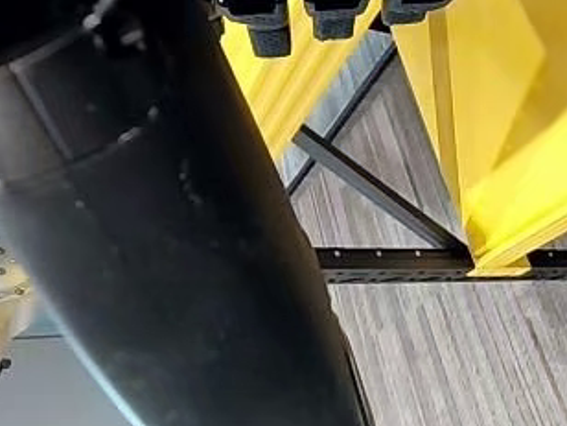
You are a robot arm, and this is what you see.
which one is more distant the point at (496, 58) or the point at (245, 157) the point at (496, 58)
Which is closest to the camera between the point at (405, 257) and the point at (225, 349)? the point at (225, 349)
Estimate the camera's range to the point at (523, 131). 23.6 inches
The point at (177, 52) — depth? 2.4 inches
